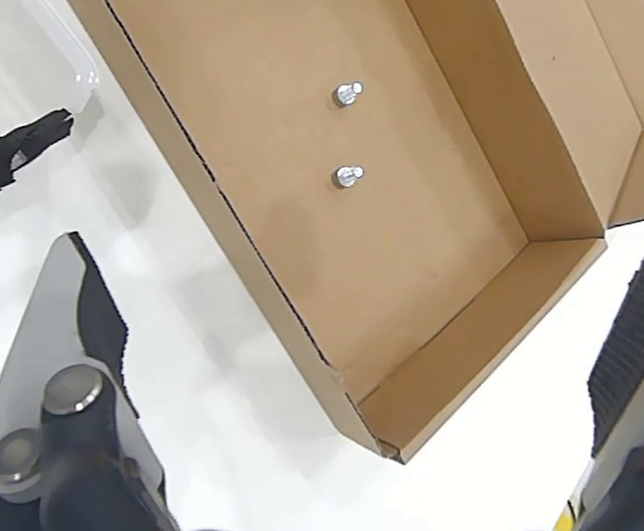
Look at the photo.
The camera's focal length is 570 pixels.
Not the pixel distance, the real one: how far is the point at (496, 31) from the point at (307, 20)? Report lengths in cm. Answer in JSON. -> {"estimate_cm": 12.4}
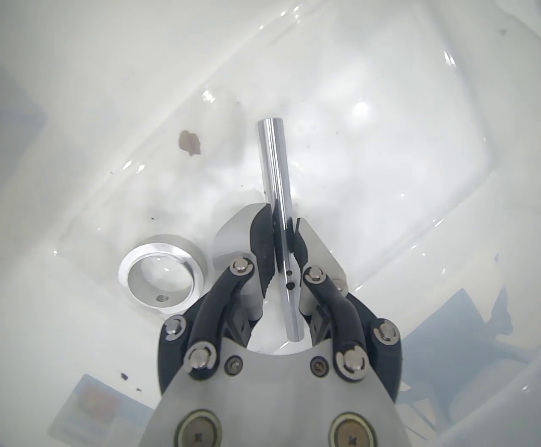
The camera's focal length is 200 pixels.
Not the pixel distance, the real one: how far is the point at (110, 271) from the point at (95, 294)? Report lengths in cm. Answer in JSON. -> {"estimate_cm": 2.3}
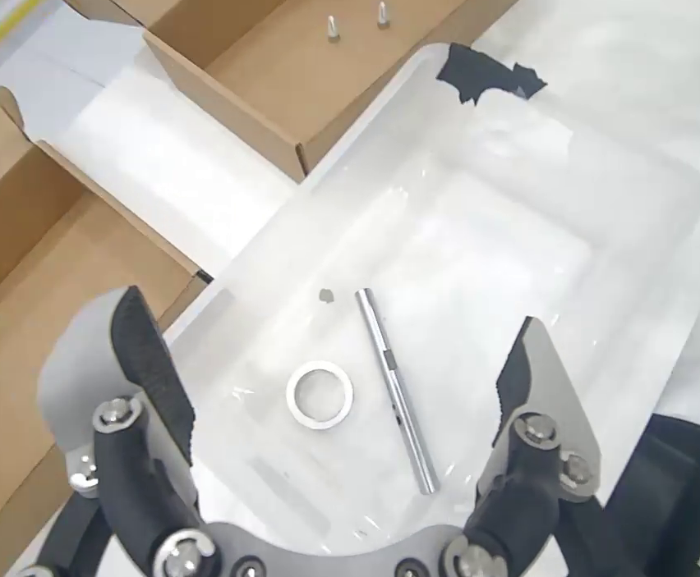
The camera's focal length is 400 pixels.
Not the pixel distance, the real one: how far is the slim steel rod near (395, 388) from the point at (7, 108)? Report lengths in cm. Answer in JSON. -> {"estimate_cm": 43.9}
